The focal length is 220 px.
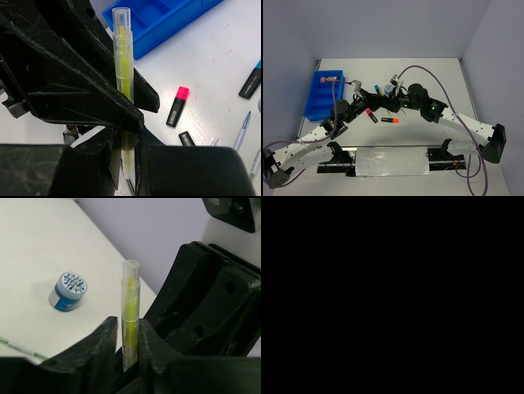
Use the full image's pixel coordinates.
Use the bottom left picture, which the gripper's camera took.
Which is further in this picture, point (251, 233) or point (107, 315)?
point (107, 315)

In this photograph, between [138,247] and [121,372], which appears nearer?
[121,372]

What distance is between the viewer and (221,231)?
0.152 meters

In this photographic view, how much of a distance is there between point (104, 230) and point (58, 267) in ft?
1.134

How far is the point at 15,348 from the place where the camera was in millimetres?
403

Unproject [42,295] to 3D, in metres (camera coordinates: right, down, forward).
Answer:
(-0.200, -0.002, 0.508)

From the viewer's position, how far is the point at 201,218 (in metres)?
0.675

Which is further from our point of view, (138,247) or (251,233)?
(138,247)

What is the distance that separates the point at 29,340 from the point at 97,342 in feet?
1.236

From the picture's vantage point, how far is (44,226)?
66.4 cm

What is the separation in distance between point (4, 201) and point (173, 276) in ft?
2.177

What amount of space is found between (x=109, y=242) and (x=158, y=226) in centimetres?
19.0

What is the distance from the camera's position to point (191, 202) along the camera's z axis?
2.223 feet

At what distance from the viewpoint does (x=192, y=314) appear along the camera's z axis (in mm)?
143

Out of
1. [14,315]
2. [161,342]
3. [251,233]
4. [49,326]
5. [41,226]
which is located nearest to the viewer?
[161,342]

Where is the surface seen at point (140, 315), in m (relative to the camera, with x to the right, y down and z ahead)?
(0.030, 0.060, 0.664)

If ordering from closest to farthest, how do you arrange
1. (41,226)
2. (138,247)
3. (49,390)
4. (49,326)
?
(49,390)
(49,326)
(41,226)
(138,247)

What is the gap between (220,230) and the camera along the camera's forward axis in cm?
15.2

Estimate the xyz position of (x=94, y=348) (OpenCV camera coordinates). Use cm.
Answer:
(-1.5, 2.2, 9.3)

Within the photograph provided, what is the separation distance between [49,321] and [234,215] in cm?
43.0

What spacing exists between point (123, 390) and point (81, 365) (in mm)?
88

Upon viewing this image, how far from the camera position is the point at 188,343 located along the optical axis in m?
0.141

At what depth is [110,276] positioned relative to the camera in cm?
70.0
